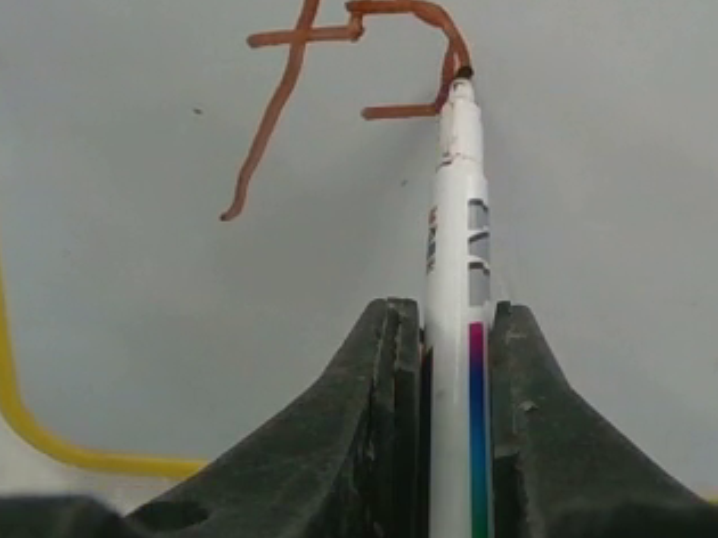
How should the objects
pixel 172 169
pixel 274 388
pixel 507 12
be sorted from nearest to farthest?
pixel 507 12, pixel 172 169, pixel 274 388

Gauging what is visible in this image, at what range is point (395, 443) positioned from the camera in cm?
9.4

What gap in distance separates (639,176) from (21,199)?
133 mm

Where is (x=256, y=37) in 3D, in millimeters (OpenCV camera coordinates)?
(-20, -46, 196)

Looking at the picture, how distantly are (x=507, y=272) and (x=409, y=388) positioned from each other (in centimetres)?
11.6

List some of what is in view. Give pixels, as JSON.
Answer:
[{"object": "pen", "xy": [457, 183]}]

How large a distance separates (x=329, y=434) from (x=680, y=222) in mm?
141

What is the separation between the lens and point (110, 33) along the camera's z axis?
0.650 ft

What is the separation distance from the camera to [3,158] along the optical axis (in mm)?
216

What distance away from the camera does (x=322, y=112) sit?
20.4 centimetres

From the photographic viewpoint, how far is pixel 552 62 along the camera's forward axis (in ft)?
0.634

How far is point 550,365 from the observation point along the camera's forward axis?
0.380ft

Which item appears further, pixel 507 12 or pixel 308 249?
pixel 308 249

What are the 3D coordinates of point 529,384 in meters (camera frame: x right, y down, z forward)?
(0.019, 0.013, 0.108)

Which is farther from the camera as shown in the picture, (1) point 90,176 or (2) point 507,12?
(1) point 90,176

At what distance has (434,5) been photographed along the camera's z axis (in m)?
0.189

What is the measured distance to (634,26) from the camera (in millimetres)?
187
